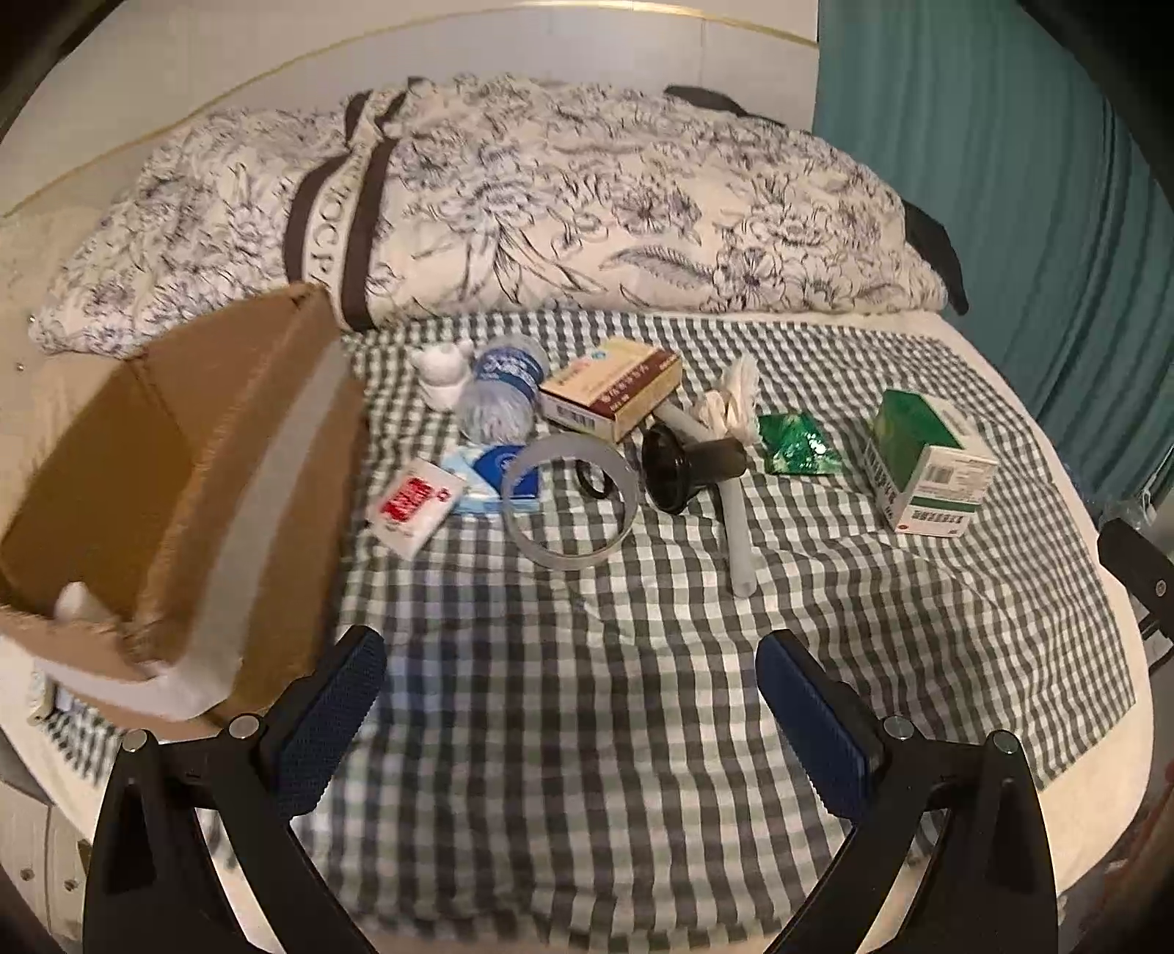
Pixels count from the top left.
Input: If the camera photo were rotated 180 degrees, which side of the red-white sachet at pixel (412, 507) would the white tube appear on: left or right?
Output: Left
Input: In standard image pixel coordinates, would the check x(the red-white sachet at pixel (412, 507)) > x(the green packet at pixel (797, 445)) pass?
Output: No
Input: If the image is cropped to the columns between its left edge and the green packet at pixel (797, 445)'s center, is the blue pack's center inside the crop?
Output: Yes
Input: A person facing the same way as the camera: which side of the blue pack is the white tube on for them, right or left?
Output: Right
